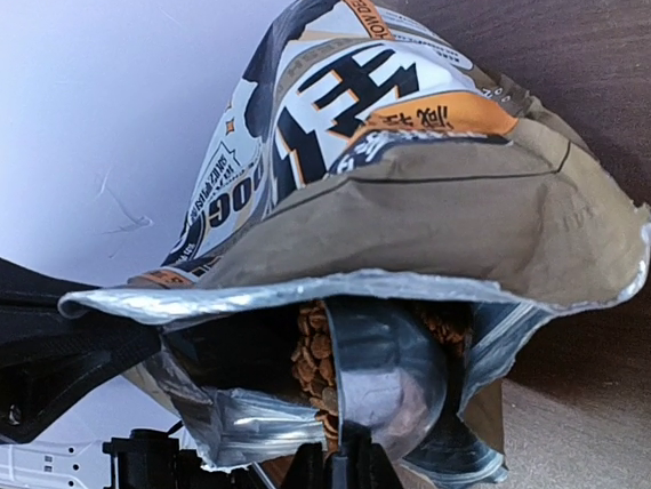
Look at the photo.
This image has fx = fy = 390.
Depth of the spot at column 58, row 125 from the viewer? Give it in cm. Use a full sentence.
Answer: Along the camera's viewing axis, the spot at column 58, row 125 is 43.3 cm out.
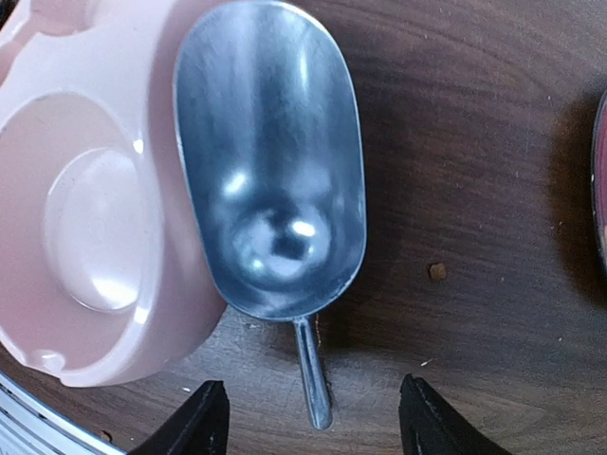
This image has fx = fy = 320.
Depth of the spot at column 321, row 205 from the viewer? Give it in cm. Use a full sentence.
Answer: Along the camera's viewing axis, the spot at column 321, row 205 is 11.1 cm out.
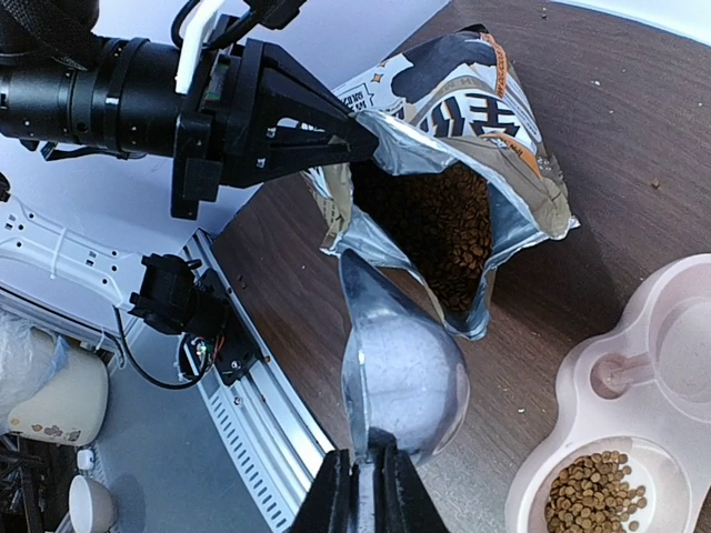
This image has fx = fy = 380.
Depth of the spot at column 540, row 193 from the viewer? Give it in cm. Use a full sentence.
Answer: Along the camera's viewing axis, the spot at column 540, row 193 is 20.2 cm out.
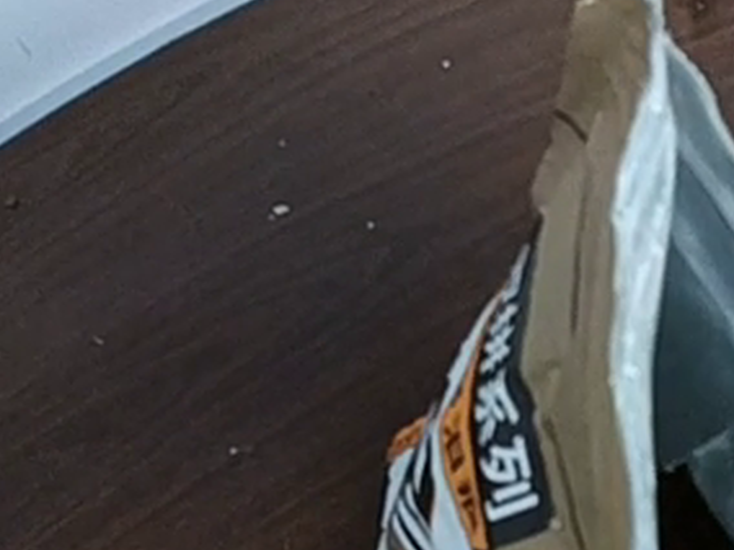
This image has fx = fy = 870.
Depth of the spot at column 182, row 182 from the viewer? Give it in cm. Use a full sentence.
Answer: Along the camera's viewing axis, the spot at column 182, row 182 is 53.0 cm out.
